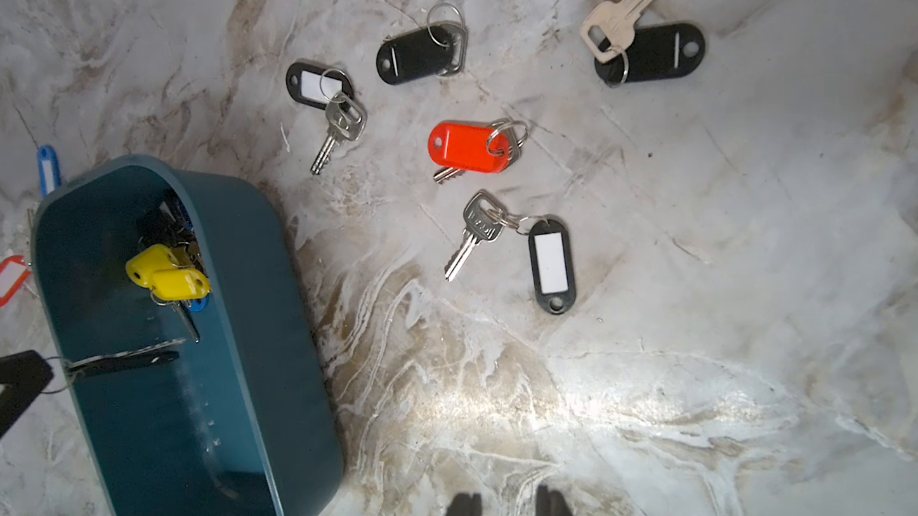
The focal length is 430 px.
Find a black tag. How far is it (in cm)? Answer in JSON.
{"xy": [549, 237], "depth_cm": 22.5}
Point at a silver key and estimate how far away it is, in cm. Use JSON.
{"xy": [482, 229], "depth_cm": 23.9}
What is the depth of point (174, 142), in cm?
30.8
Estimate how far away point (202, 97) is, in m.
0.293
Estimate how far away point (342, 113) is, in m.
0.253
